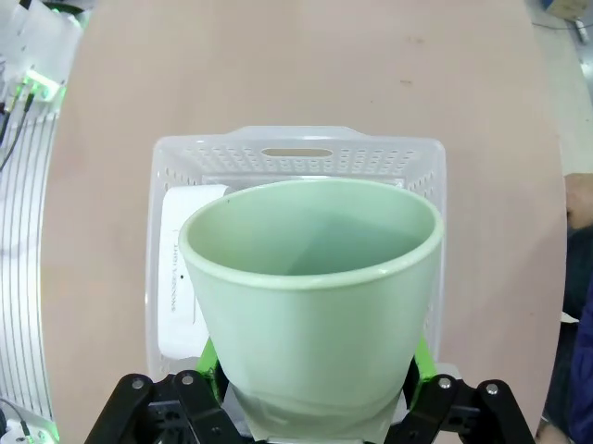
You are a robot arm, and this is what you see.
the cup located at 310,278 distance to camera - 2.7 inches
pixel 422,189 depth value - 9.5 inches
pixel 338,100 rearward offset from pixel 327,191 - 6.9 inches
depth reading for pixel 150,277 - 9.0 inches
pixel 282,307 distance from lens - 2.7 inches
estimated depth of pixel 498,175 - 11.4 inches
